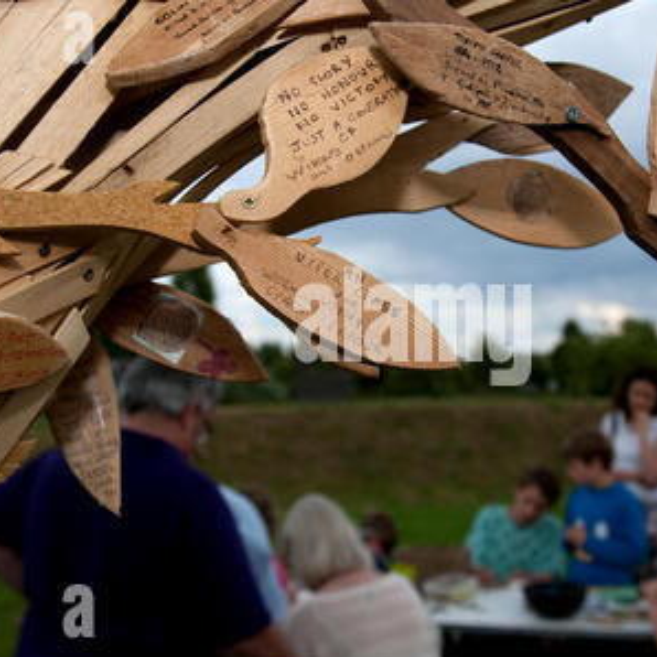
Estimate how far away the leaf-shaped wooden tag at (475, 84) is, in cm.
89.0
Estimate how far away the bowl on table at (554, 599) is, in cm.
361.5
